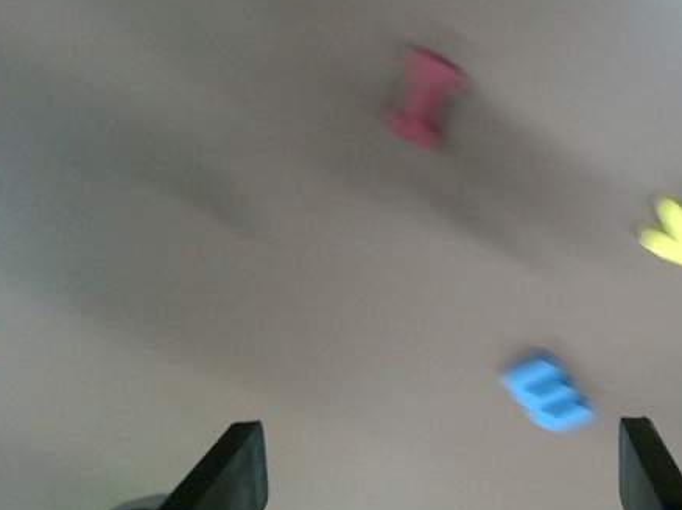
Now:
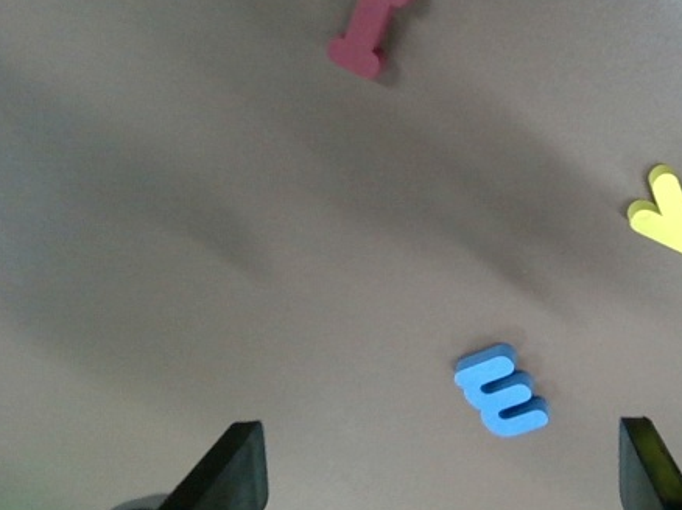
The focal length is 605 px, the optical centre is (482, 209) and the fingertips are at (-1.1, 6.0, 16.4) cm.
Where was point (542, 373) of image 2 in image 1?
[583, 375]
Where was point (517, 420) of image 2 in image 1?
[563, 416]
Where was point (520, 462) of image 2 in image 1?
[571, 455]
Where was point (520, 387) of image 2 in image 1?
[562, 387]
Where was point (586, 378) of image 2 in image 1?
[622, 378]
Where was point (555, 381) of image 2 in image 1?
[595, 381]
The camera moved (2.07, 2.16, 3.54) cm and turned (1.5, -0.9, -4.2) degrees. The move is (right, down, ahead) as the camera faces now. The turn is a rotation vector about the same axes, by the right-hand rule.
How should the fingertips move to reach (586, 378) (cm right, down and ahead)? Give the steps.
In image 1: (622, 378)
Lens distortion: small
Without the rotation = (622, 378) rotated by (-1.5, 0.9, 4.2) degrees = (620, 406)
Parallax in x = 620 - 586 = 34 px
Pixels from centre = 620 - 482 = 138 px
Depth = (focal length · move right - pixels from centre · move ahead) / parallax = (605 · 2.07 - 138 · 3.54) / 34 = (1252.35 - 488.52) / 34 = 763.83 / 34 = 22.5 cm
Right of the camera = (x - centre x) · depth / focal length = (586 - 482) · 22.5 / 605 = 3.9 cm
Down from the camera = (y - centre y) · depth / focal length = (378 - 209) · 22.5 / 605 = 6.3 cm
Offset = (right, down, depth) - fingertips = (3.9, 6.3, 22.5) - (-1.1, 6.0, 16.4) = (5.0, 0.3, 6.1) cm
Between the fingers? no
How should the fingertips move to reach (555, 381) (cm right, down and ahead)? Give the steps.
In image 1: (595, 381)
Lens distortion: small
Without the rotation = (595, 381) rotated by (-1.5, 0.9, 4.2) degrees = (592, 407)
Parallax in x = 592 - 555 = 37 px
Pixels from centre = 592 - 482 = 110 px
Depth = (focal length · move right - pixels from centre · move ahead) / parallax = (605 · 2.07 - 110 · 3.54) / 37 = (1252.35 - 389.4) / 37 = 862.95 / 37 = 23.3 cm
Right of the camera = (x - centre x) · depth / focal length = (555 - 482) · 23.3 / 605 = 2.8 cm
Down from the camera = (y - centre y) · depth / focal length = (381 - 209) · 23.3 / 605 = 6.6 cm
Offset = (right, down, depth) - fingertips = (2.8, 6.6, 23.3) - (-1.1, 6.0, 16.4) = (3.9, 0.6, 6.9) cm
Between the fingers? no
